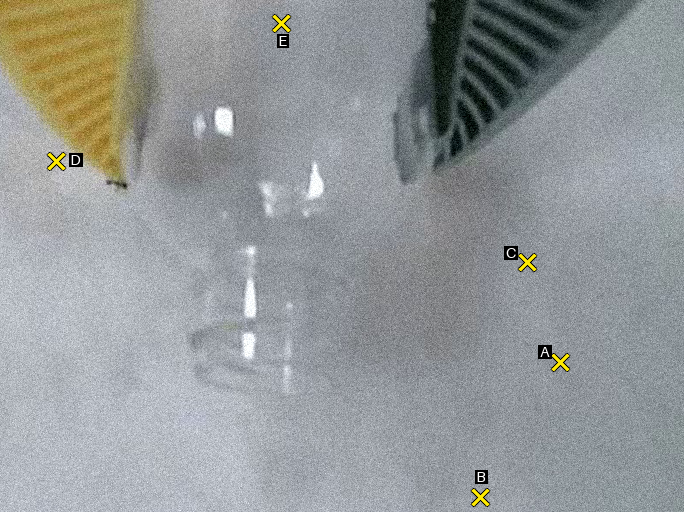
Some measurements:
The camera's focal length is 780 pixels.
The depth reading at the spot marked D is 13.4cm.
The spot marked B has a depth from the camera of 12.1cm.
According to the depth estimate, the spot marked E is 13.4cm from the camera.
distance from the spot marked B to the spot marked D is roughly 9.0cm
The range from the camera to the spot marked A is 12.7cm.
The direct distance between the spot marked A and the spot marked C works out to 1.7cm.
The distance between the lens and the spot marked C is 13.2cm.
